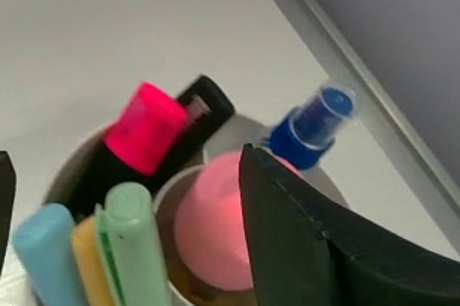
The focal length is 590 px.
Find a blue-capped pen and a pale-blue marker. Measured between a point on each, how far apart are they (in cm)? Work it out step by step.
Blue-capped pen: at (312, 126), depth ≈ 22.9 cm
Pale-blue marker: at (47, 251), depth ≈ 21.7 cm
Offset in the image plane ≈ 11.1 cm
Depth offset = 22.9 − 21.7 = 1.2 cm
Straight-line distance = √(offset in the image plane² + depth offset²) = √(11.1² + 1.2²) = 11.2 cm
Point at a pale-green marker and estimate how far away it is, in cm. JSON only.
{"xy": [132, 251], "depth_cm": 18.3}
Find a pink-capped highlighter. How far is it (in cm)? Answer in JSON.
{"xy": [147, 126], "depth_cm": 25.2}
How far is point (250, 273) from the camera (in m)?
0.199
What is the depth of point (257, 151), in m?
0.143
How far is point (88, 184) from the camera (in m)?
0.259
